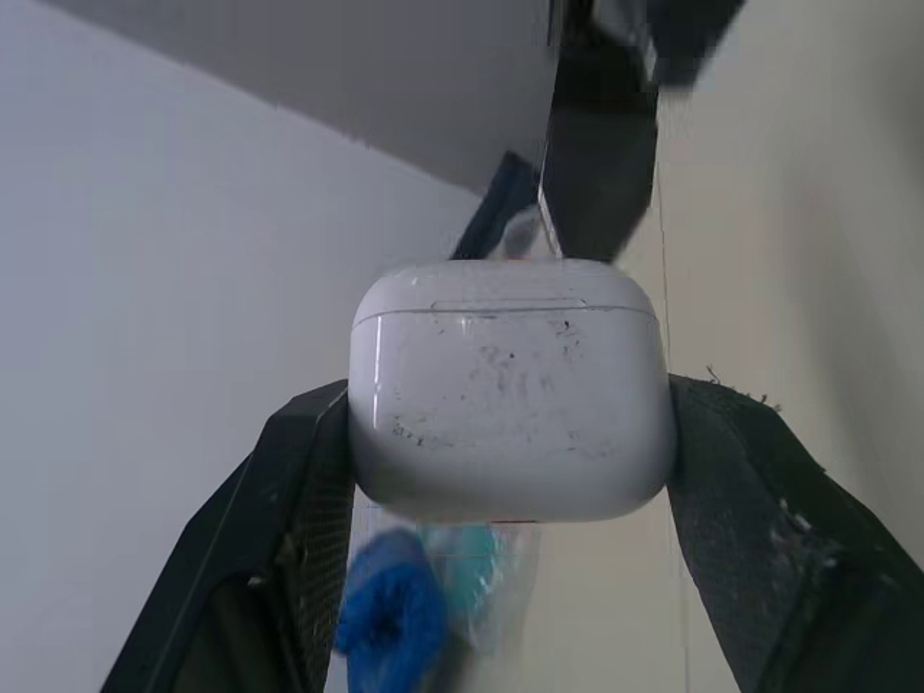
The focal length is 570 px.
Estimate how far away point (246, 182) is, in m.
0.86
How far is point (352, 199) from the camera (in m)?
0.92
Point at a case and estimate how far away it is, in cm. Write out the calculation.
Position in the image: (508, 391)
Edges: (348, 390), (669, 390)
Size in pixels = 669 - 348 = 321 px
True size ≈ 5.0 cm
Distance from the camera = focal length × true size / size in pixels = 570 × 5.0 / 321 = 8.9 cm
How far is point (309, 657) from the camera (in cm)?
6.6
